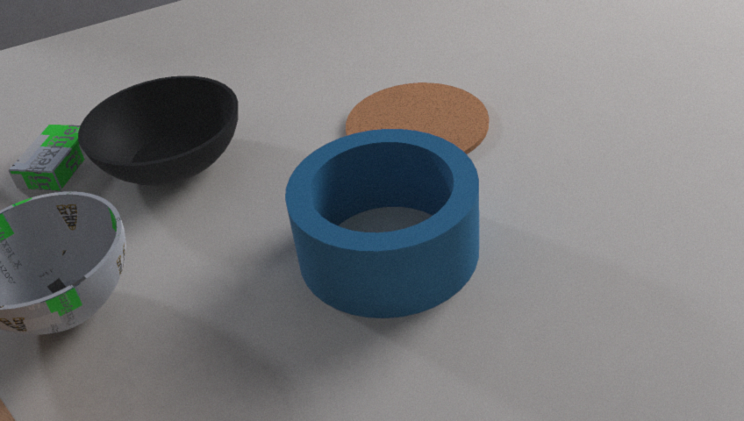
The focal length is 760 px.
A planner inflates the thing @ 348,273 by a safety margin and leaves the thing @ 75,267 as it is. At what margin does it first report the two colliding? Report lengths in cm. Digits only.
9
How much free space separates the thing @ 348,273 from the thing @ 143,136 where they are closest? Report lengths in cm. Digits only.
7
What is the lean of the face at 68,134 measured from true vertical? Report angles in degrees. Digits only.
90
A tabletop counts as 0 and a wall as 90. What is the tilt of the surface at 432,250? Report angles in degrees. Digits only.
90
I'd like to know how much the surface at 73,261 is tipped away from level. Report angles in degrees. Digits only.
47
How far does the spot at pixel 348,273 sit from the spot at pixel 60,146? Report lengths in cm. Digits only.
25
